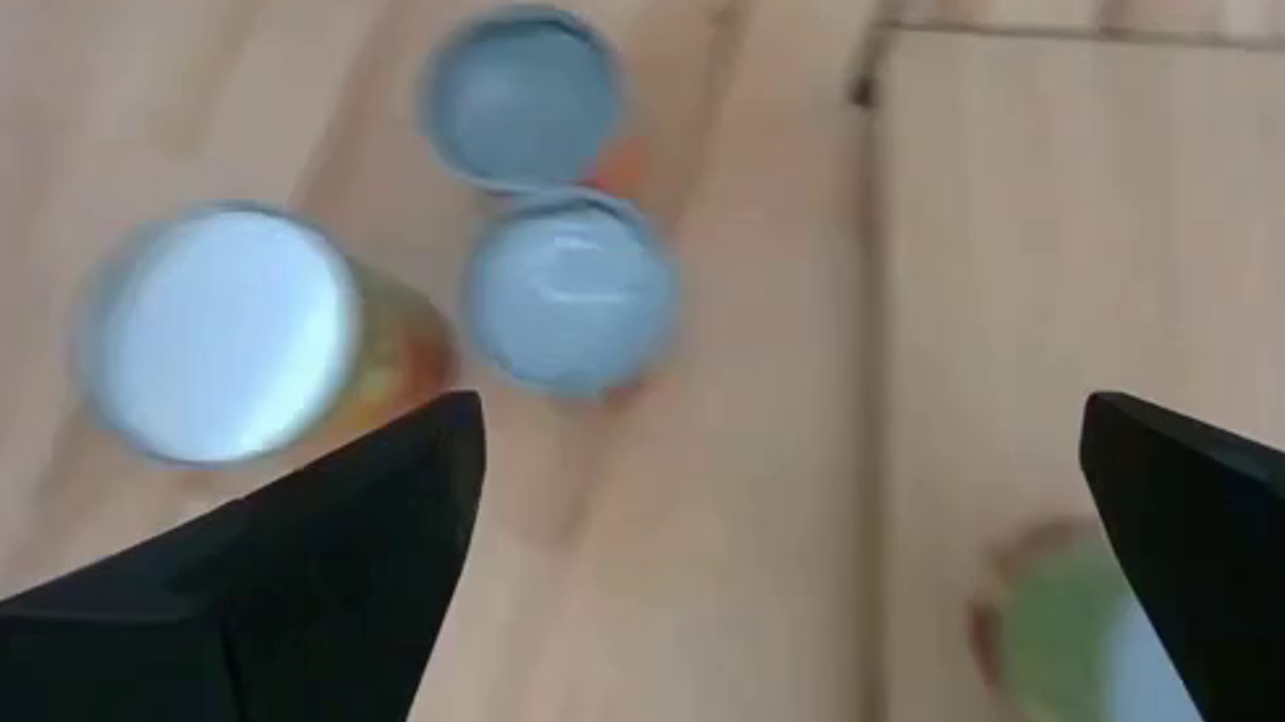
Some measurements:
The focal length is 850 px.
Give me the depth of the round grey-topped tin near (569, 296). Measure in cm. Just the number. 26.3
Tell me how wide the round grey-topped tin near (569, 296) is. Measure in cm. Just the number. 6.6
